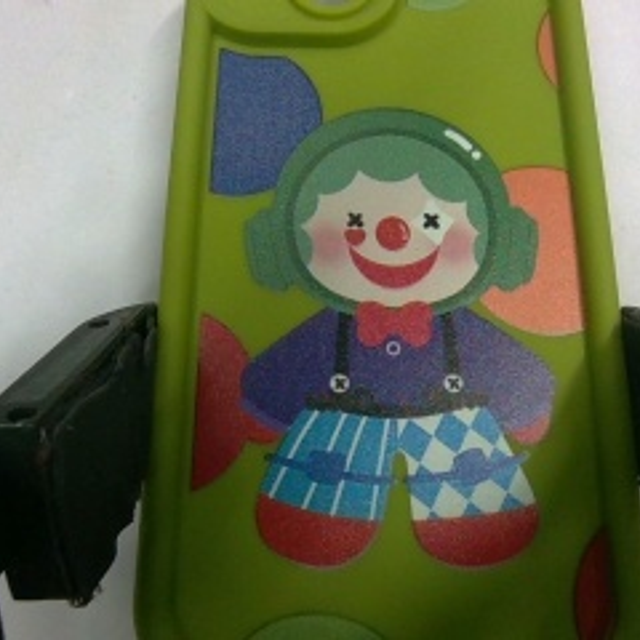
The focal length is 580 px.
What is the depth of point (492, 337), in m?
0.082
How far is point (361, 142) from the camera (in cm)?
9.0
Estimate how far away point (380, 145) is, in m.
0.090
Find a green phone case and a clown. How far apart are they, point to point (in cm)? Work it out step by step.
Green phone case: at (390, 489), depth ≈ 7.7 cm
Clown: at (390, 233), depth ≈ 8.6 cm
Offset across the image ≈ 3.6 cm
Depth offset = 8.6 - 7.7 = 0.9 cm
Total distance = √(offset across the image² + depth offset²) = √(3.6² + 0.9²) = 3.7 cm
